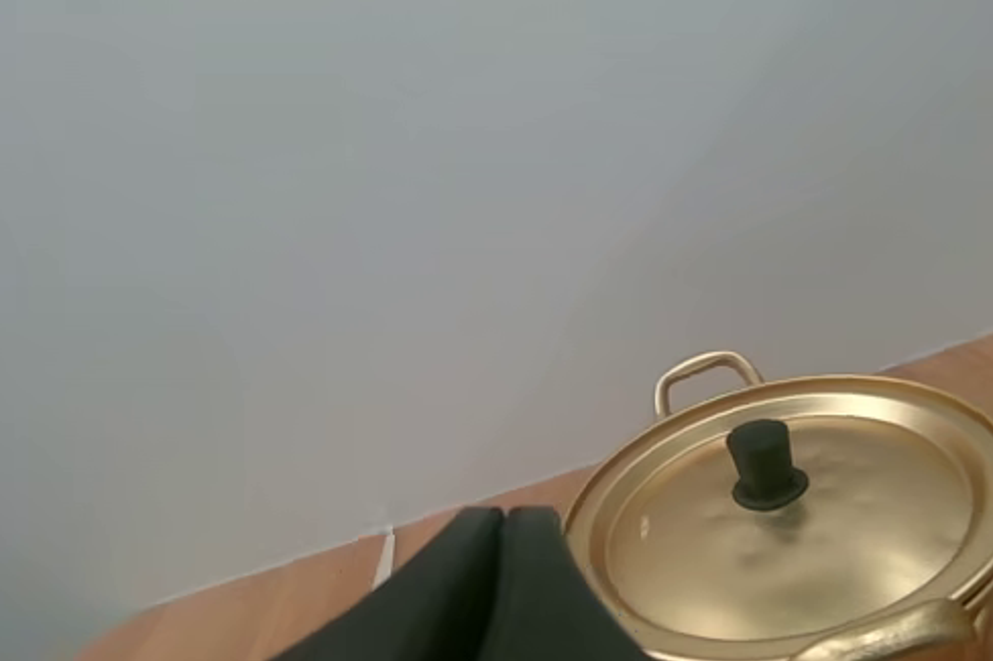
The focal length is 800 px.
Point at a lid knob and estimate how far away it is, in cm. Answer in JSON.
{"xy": [770, 483], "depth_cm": 28.6}
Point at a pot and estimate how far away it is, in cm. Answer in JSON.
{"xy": [800, 544], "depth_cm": 26.5}
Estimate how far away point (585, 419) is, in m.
0.50
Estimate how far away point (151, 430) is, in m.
0.48
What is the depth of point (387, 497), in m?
0.51
